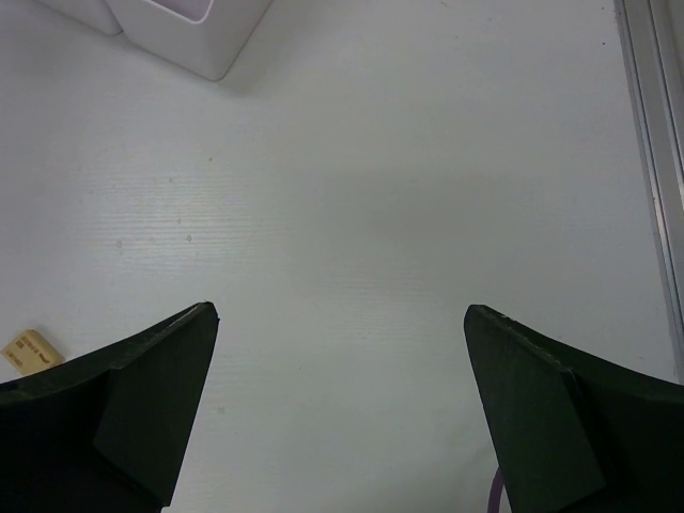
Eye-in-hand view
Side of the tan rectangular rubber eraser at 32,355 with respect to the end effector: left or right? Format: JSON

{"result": "left"}

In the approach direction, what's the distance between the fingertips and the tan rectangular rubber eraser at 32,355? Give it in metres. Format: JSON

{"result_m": 0.053}

